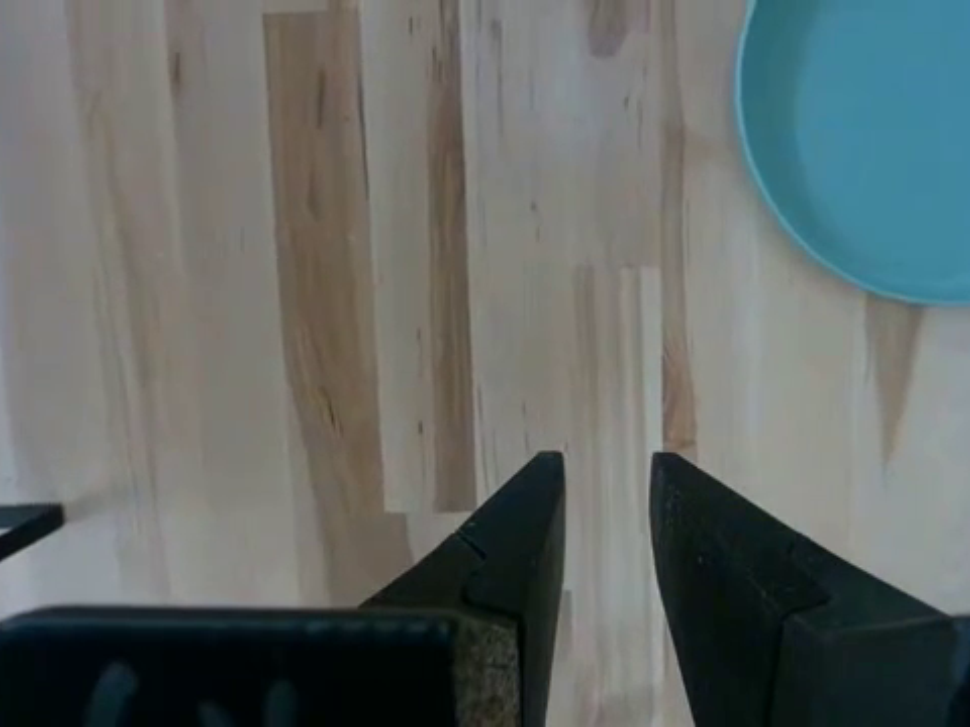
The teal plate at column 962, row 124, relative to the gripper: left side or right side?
right
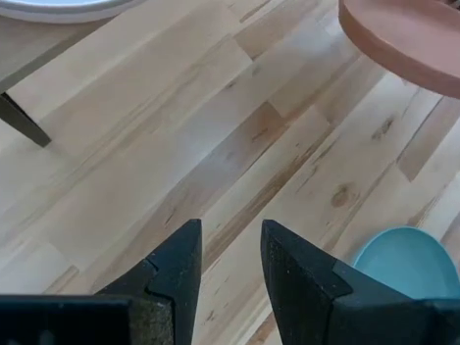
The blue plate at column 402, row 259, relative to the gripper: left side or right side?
right
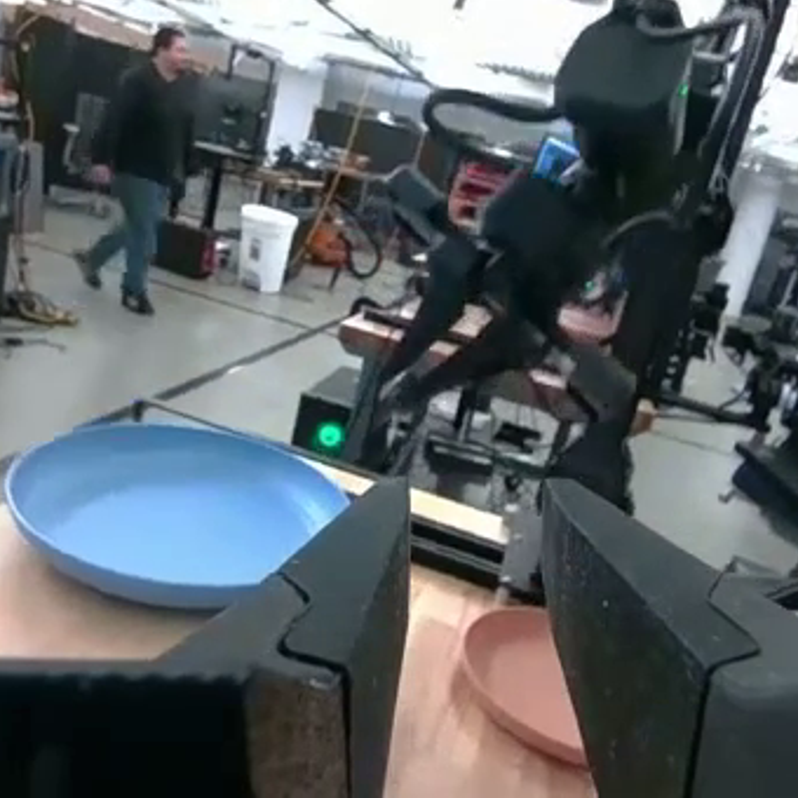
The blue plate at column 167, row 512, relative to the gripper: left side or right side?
left
